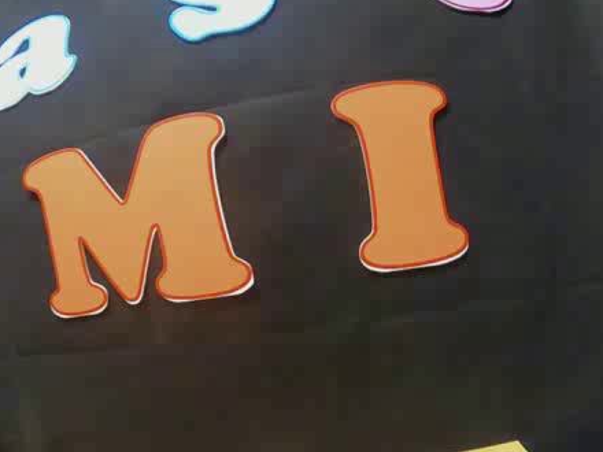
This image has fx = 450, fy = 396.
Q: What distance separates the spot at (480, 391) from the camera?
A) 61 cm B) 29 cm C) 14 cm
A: A
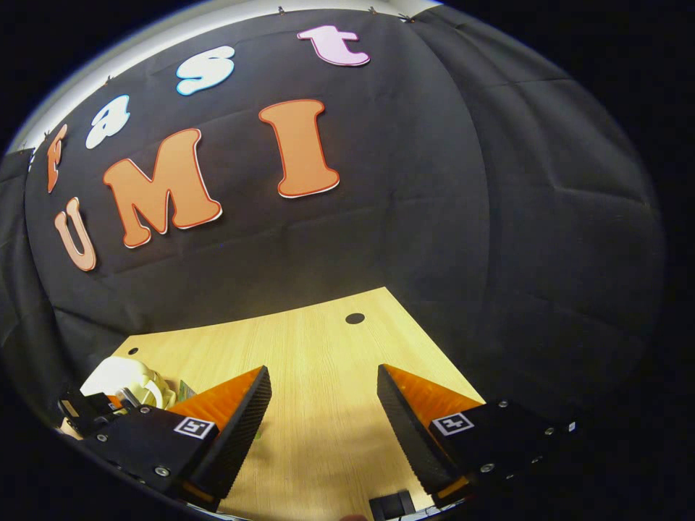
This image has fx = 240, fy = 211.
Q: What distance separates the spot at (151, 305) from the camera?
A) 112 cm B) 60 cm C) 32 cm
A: B
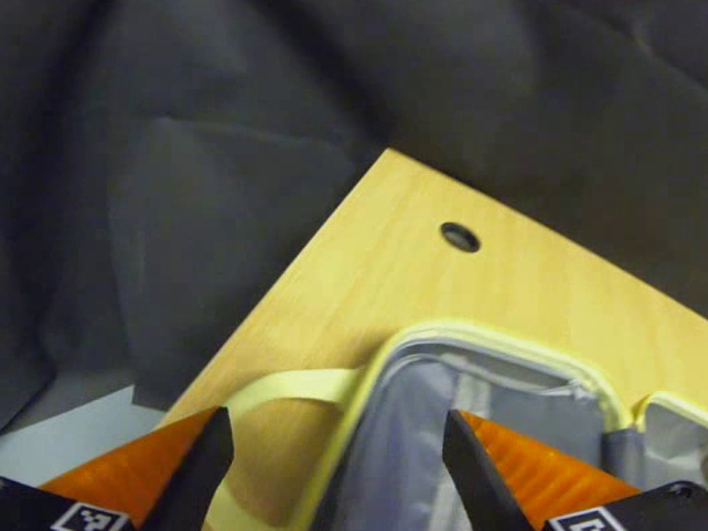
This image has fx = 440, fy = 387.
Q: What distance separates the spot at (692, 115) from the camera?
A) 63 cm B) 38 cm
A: B
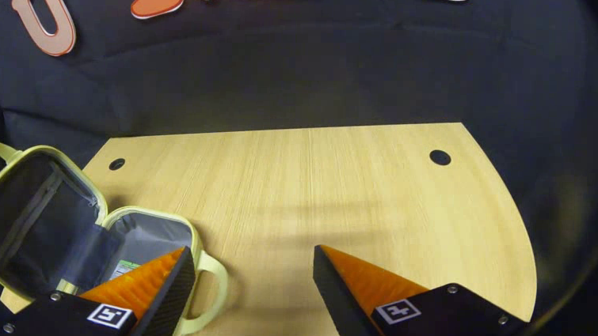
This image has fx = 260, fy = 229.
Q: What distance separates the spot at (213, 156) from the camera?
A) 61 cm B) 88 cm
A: A
